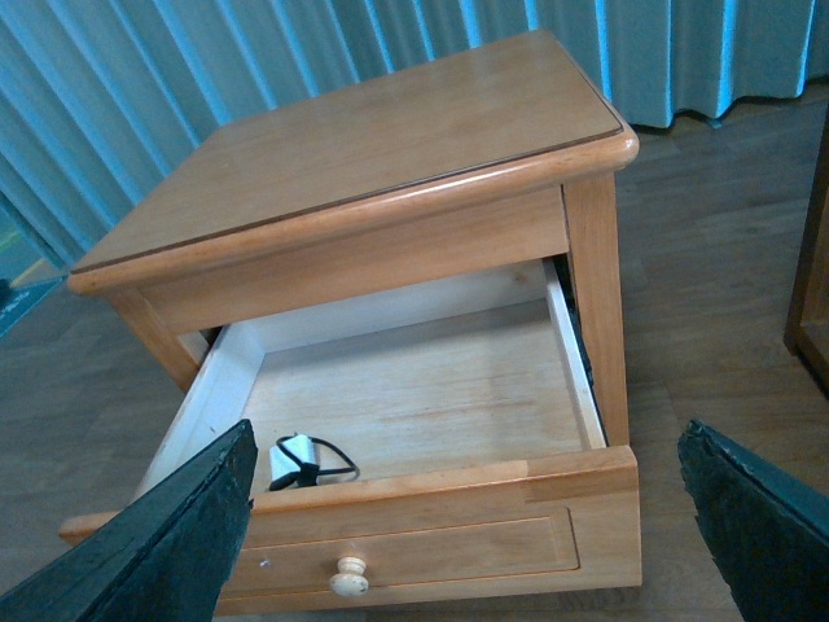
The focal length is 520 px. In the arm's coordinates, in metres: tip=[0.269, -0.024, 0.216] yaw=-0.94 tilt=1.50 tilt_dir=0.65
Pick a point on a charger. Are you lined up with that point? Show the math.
Charger: at (295, 459)
Where the gripper would land, going straight down: below the picture
Offset right in the picture ≈ -0.177 m
Offset up in the picture ≈ 0.210 m
Picture right, in the arm's axes = (cos(yaw), sin(yaw)) = (cos(-0.94), sin(-0.94)) = (0.590, -0.808)
Picture up, in the arm's axes = (-sin(yaw), cos(yaw)) = (0.808, 0.590)
Move = offset right × picture right + offset up × picture up = -0.177 × (0.590, -0.808) + 0.210 × (0.808, 0.590) = (0.065, 0.267) m
New position = tip + move = (0.269, -0.024) + (0.065, 0.267) = (0.334, 0.243) m
Distance to move = √(0.065² + 0.267²) = 0.275 m
Lined up (within 0.02 m)? 0.275 ≥ 0.02, so no
